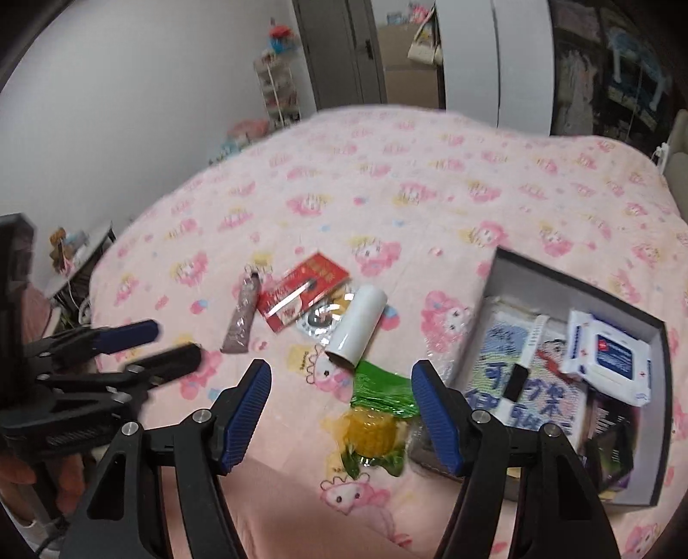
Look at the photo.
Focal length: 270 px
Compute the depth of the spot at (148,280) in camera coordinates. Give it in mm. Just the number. 466
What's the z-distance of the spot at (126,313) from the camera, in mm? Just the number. 418
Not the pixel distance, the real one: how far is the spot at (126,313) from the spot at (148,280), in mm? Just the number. 88
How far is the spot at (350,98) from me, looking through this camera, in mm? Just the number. 2104
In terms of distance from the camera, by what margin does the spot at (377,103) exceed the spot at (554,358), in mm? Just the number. 1788
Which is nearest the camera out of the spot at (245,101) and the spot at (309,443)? spot at (309,443)
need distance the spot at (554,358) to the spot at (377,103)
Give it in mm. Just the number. 2581
